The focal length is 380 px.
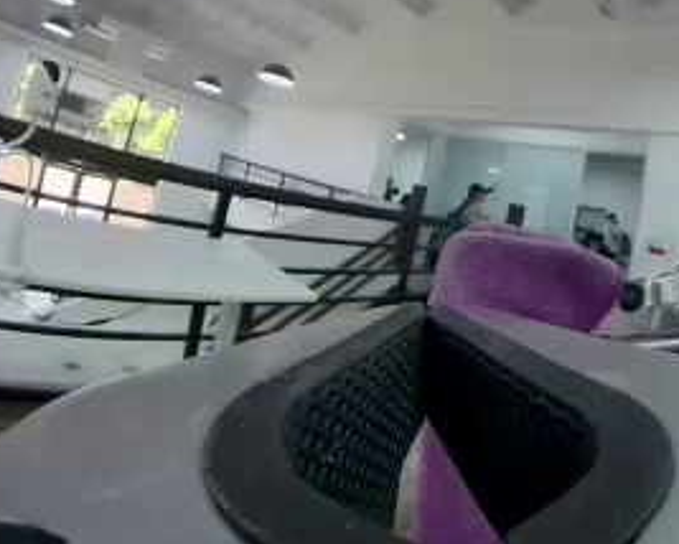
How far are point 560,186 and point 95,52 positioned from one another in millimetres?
8328

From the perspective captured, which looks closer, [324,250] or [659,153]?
[659,153]

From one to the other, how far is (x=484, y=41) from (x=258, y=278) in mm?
4408

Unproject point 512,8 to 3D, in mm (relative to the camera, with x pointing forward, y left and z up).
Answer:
(3341, -1941, 2899)

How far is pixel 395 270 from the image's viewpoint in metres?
4.746

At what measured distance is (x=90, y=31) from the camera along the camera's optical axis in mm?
5651

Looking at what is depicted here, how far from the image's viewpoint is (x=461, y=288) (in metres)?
0.163

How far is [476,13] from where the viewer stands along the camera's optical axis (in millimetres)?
3950

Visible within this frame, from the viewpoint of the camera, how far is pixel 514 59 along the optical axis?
370.0cm

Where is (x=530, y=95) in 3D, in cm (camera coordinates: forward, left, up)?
(362.5, -213.2, 187.7)

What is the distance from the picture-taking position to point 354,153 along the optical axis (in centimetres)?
585.4

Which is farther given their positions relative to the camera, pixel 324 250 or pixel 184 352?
pixel 324 250

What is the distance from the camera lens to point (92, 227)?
51.22 inches

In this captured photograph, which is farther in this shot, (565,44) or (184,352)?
(565,44)

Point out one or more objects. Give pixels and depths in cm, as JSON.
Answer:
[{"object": "cloth", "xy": [522, 270], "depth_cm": 15.2}]

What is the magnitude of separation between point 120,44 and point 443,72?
5951 mm

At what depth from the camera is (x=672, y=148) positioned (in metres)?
2.525

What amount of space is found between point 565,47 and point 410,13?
96.06 inches
